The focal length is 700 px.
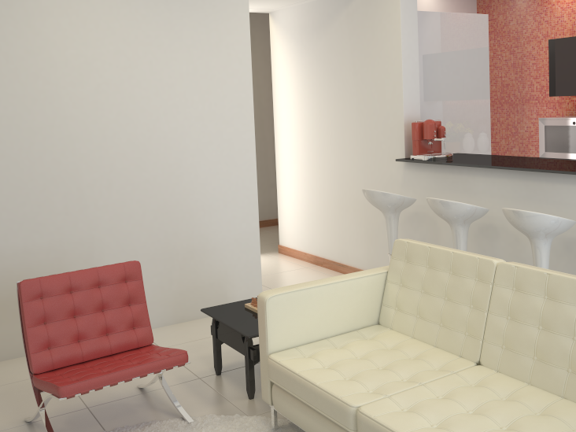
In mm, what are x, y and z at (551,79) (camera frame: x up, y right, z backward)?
(1568, 3044, -7822)

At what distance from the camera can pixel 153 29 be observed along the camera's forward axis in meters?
5.33

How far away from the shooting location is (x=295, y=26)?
731 centimetres

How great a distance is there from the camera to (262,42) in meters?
9.62

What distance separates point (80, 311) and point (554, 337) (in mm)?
2548

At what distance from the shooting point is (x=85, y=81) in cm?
513

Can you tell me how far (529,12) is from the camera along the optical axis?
837cm

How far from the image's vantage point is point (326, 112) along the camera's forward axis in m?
7.00

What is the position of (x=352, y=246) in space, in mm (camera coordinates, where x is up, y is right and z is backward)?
(-299, 639, -6874)

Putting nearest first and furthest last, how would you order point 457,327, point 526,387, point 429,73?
point 526,387
point 457,327
point 429,73

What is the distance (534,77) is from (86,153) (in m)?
5.74

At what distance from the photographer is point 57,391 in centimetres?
353

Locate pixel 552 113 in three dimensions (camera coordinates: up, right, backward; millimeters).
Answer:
(1242, 3232, -8290)

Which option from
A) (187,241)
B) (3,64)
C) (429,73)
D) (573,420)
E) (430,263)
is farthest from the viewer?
(429,73)

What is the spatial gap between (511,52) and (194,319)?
5500 millimetres

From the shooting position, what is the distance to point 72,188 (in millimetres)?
5183

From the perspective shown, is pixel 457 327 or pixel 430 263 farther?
pixel 430 263

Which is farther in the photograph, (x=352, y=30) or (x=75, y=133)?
(x=352, y=30)

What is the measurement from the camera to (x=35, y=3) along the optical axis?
4894 millimetres

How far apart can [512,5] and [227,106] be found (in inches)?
187

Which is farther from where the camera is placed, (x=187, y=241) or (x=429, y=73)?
(x=429, y=73)

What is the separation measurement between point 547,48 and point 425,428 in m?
6.69

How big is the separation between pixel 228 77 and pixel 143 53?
0.73 m
